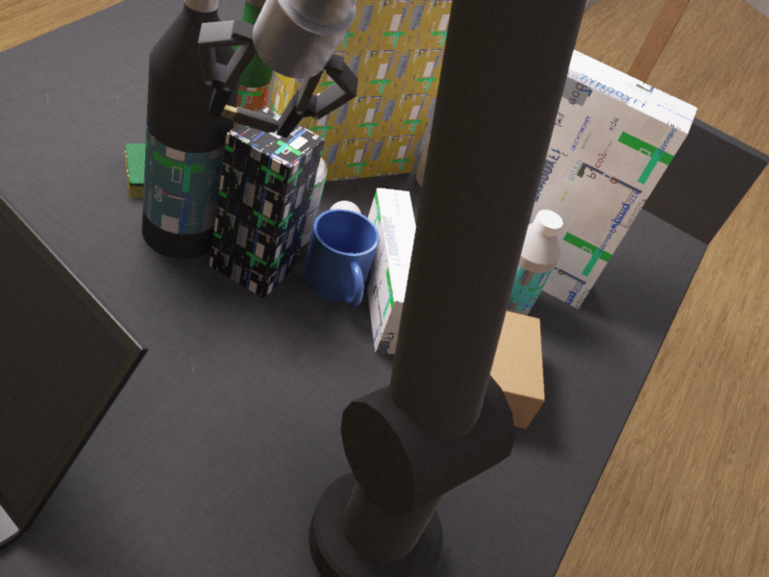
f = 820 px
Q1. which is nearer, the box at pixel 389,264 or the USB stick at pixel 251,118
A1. USB stick

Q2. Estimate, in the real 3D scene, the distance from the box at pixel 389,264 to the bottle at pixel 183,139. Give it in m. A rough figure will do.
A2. 0.25

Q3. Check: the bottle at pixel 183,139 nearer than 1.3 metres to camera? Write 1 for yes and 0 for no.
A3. 1

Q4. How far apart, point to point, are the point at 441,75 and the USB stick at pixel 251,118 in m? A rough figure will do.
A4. 0.29

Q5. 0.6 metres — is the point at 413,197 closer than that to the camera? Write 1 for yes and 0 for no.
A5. 0

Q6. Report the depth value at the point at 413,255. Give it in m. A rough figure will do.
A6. 0.52

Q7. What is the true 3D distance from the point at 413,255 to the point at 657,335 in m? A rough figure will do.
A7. 0.63

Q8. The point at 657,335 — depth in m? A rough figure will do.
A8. 1.05

